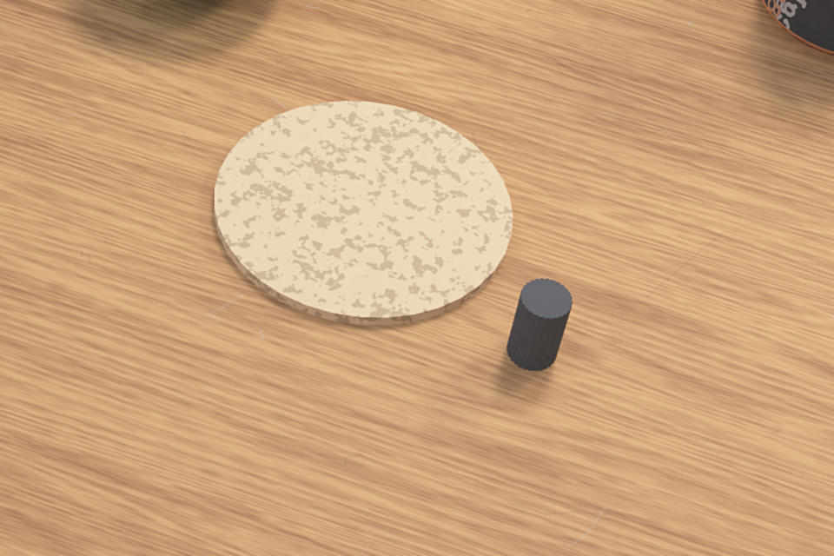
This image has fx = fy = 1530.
Out of pixel (x=362, y=9) and the coaster at pixel (x=362, y=213), closest to the camera is the coaster at pixel (x=362, y=213).
The distance between the lens and the cap at pixel (x=539, y=324) is 48.1 centimetres.
From the lens, pixel (x=800, y=31) is about 62.4 centimetres away.
Pixel (x=376, y=316) is at a depth of 50.0 centimetres.
From where the picture was taken, pixel (x=578, y=58) is about 60.7 centimetres away.
The camera sees pixel (x=466, y=194) at a depth of 54.3 centimetres.
